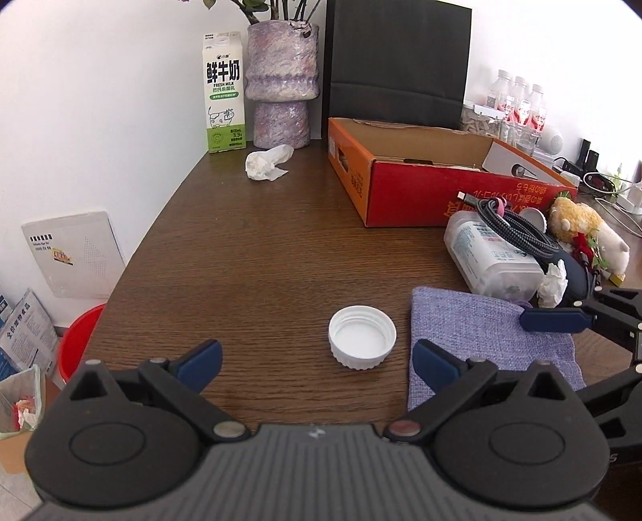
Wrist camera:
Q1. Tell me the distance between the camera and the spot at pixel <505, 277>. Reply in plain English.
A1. It's roughly 19.6 cm from the lens.

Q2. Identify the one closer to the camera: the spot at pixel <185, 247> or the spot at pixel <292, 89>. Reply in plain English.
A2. Looks like the spot at pixel <185, 247>.

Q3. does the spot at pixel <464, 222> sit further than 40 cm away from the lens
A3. No

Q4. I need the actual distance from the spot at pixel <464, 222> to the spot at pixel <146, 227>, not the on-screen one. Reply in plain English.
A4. Best guess: 75.2 cm.

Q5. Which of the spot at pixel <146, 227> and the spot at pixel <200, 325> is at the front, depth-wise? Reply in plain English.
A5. It's the spot at pixel <200, 325>.

